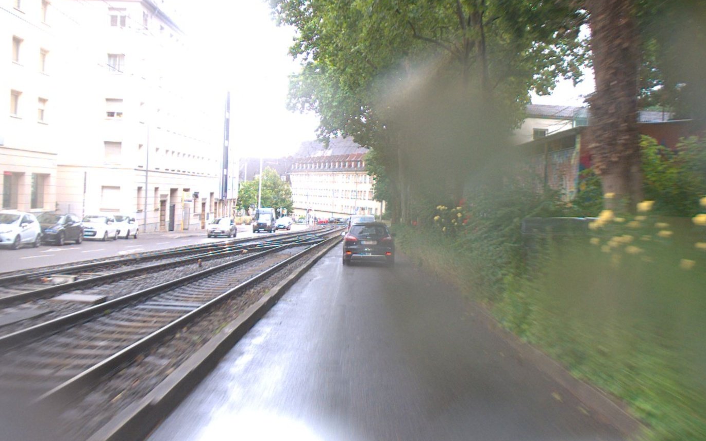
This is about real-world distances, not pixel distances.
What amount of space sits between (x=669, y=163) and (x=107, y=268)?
15.4 meters

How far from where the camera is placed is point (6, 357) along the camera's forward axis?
9.37 metres

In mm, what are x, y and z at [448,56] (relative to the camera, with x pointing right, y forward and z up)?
(4049, 35262, 6628)

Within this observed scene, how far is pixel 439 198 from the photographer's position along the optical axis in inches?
1242

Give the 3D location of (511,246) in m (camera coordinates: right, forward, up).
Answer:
(2.95, 15.40, -0.46)

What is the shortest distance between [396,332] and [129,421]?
20.2ft

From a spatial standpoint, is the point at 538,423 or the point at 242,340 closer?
the point at 538,423

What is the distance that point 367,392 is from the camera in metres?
8.50

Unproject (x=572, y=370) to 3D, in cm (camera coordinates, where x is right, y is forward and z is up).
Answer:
(212, 802, -138)

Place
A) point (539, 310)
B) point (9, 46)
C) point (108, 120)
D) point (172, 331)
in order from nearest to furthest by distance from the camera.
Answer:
point (539, 310) < point (172, 331) < point (9, 46) < point (108, 120)

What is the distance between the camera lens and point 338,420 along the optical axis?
7296mm

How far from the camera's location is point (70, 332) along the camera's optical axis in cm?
1136

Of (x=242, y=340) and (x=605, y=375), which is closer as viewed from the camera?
(x=605, y=375)

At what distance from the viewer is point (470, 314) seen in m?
14.7

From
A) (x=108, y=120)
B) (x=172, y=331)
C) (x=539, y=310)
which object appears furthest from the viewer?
(x=108, y=120)

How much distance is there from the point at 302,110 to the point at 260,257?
152ft

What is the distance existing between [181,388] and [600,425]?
148 inches

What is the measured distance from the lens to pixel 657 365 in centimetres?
646

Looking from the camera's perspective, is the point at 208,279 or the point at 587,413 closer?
the point at 587,413

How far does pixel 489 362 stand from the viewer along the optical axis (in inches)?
401

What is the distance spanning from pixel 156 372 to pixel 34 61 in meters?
42.7

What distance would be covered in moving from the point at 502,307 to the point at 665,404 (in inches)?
260

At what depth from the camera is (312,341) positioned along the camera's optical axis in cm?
1167
